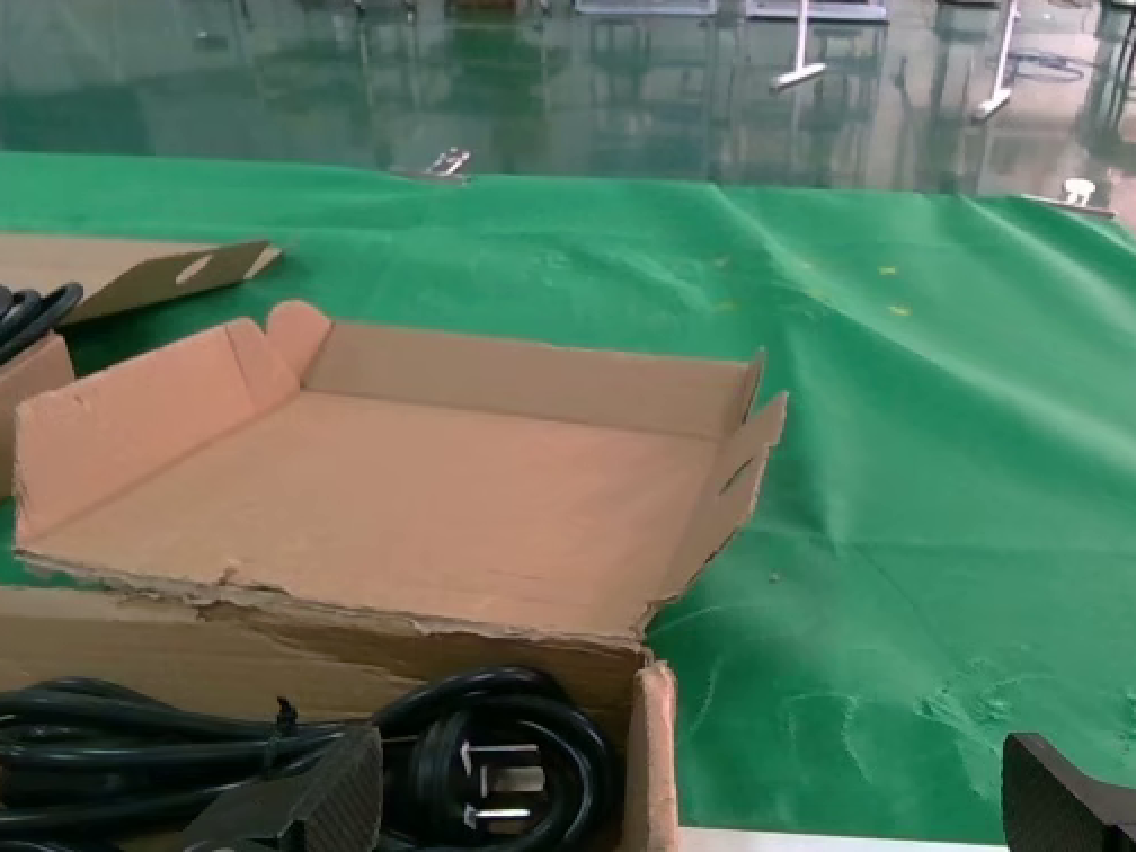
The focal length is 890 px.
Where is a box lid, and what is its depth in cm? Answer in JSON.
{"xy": [431, 476], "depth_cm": 37.3}
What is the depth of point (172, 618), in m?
0.287
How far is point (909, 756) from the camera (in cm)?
28.1
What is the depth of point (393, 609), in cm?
28.1
